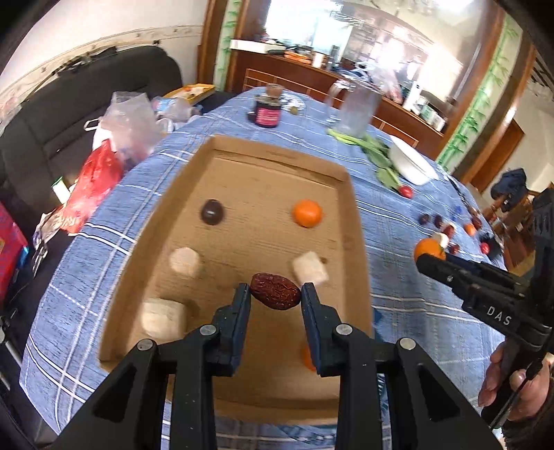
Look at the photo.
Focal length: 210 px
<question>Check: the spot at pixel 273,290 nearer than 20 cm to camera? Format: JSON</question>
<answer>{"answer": true}</answer>
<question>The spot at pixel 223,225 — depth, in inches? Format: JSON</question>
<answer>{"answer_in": 8.9}</answer>
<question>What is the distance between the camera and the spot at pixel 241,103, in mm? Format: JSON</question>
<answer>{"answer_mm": 428}</answer>
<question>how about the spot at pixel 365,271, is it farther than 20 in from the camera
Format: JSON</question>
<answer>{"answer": false}</answer>
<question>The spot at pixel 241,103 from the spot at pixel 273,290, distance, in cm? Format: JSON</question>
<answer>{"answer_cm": 46.6}</answer>
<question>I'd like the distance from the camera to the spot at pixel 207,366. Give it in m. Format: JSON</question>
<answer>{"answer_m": 0.062}</answer>
